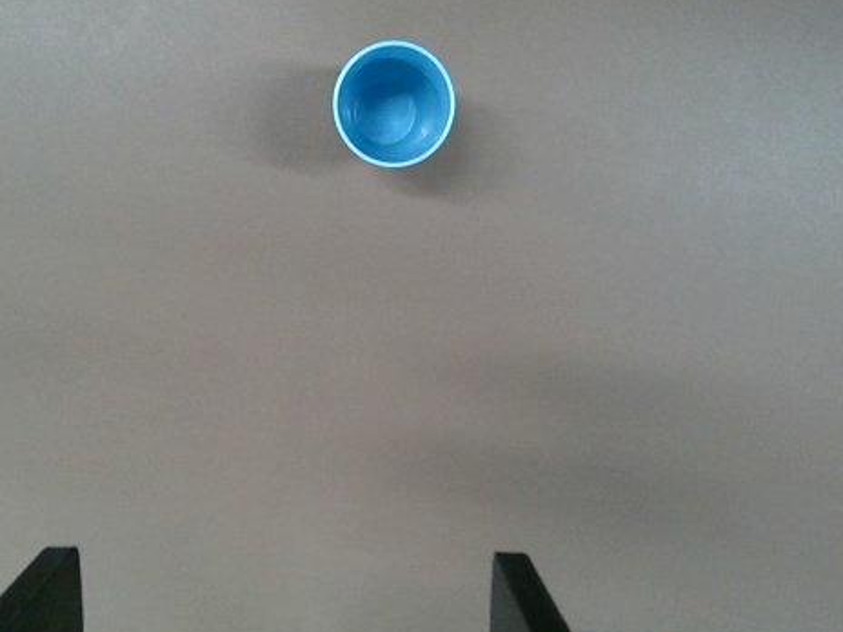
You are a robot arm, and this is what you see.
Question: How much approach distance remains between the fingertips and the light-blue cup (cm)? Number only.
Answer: 39.7

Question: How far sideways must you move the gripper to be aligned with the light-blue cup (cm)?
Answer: right: 5.6

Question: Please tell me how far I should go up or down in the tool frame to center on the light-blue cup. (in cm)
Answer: up: 18.5

